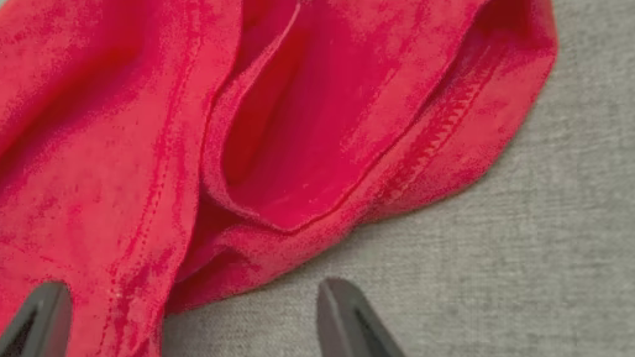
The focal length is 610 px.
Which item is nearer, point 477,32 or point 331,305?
point 331,305

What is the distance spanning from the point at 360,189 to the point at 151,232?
4.8 centimetres

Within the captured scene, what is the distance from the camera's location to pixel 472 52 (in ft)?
0.498

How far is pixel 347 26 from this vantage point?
0.521ft

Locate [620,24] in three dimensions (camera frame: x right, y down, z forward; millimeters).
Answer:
(67, -35, 156)

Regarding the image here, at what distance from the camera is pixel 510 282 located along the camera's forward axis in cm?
13.1

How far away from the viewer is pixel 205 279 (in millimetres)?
153

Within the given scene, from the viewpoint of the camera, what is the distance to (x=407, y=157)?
143 mm

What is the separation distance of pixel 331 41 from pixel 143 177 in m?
0.059

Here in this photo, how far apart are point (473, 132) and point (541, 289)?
0.038 m

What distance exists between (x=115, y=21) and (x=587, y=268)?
0.394 ft

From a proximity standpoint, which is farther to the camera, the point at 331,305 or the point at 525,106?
the point at 525,106

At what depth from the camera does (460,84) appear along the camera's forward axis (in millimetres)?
149

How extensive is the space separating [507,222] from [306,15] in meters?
0.069

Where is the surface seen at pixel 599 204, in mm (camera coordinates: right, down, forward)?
(54, 5, 133)

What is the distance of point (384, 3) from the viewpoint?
0.157 m

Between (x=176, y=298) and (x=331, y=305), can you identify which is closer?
(x=331, y=305)

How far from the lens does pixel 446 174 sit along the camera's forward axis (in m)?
0.144

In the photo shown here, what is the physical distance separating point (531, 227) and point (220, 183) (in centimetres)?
6.4

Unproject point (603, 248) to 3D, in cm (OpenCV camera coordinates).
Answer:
(5.3, 1.3, 12.8)

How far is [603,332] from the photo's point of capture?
0.120 metres
